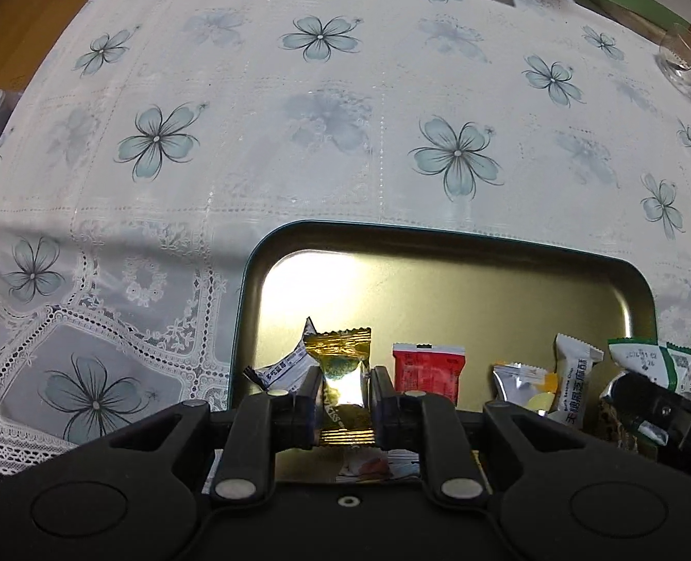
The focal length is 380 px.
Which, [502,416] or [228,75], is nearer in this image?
[502,416]

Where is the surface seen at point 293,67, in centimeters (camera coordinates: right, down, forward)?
(-4.8, -19.4, 31.0)

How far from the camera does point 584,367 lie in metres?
0.23

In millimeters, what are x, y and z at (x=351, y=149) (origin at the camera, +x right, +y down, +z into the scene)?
(5, -103, 289)

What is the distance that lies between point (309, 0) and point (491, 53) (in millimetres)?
205

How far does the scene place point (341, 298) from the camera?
9.90 inches

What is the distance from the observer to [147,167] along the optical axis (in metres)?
0.28

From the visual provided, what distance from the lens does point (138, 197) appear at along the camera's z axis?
0.881ft

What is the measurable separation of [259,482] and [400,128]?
0.964 feet

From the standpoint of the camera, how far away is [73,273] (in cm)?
28.1

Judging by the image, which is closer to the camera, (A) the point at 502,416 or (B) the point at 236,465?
(B) the point at 236,465

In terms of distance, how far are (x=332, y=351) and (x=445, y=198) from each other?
0.18 m

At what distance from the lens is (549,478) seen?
2.23 inches

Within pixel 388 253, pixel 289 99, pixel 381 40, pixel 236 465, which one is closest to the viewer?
pixel 236 465

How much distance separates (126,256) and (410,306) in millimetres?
224

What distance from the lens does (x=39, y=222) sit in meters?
0.26

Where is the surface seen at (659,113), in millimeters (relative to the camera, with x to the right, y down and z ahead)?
(415, -225, 345)

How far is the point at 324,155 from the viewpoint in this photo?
28.6 centimetres

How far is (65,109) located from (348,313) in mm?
356

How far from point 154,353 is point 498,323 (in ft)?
0.84

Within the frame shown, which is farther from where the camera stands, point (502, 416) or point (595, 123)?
point (595, 123)

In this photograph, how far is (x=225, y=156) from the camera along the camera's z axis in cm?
28.2

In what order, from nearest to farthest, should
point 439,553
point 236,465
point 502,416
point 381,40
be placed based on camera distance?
point 439,553 < point 236,465 < point 502,416 < point 381,40
